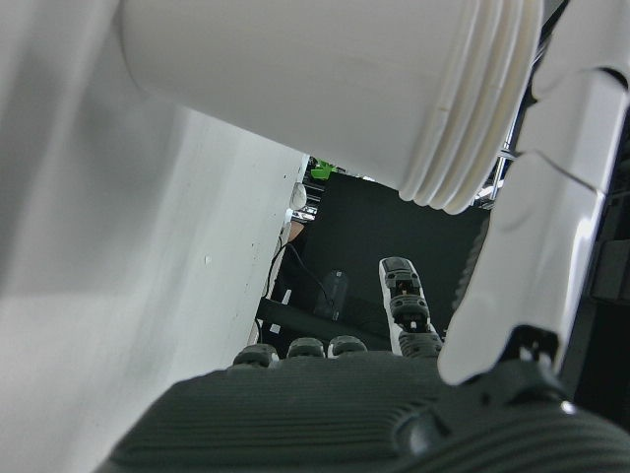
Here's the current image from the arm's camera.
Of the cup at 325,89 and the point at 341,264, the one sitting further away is the point at 341,264.
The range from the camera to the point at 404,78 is 5.1 inches.
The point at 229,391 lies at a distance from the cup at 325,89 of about 3.6 inches.
